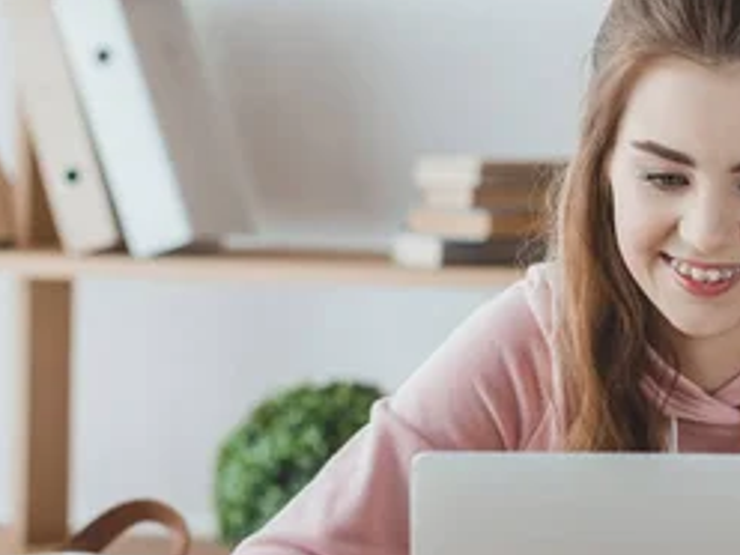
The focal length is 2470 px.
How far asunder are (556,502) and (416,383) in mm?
436

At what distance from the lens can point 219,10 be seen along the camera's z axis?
11.9 feet

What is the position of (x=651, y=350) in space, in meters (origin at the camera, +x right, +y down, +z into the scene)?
(0.19, 0.05, 1.69)

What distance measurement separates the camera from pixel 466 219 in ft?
10.7

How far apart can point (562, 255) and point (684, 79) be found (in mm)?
172

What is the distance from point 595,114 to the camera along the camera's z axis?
1.65 meters

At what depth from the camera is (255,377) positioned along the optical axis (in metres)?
3.67

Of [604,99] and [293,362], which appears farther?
[293,362]

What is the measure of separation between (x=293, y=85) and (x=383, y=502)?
6.50 ft

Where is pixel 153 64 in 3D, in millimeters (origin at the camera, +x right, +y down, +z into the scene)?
(-298, -294, 3390)

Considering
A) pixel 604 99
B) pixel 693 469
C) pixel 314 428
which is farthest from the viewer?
pixel 314 428

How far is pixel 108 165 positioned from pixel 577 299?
1824 mm

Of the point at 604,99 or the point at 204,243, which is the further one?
the point at 204,243

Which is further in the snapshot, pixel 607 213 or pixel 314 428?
pixel 314 428

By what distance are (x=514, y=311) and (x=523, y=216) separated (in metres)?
1.54

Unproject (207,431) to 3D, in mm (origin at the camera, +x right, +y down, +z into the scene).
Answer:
(-243, 230, 3689)

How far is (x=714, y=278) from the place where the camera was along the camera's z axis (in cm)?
156

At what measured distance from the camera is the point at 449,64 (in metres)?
3.54

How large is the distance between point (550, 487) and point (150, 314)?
8.07ft

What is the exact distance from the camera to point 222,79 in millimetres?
3627

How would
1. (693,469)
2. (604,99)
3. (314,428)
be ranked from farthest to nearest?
(314,428), (604,99), (693,469)

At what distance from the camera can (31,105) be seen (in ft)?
11.3

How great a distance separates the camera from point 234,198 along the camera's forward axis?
348 cm
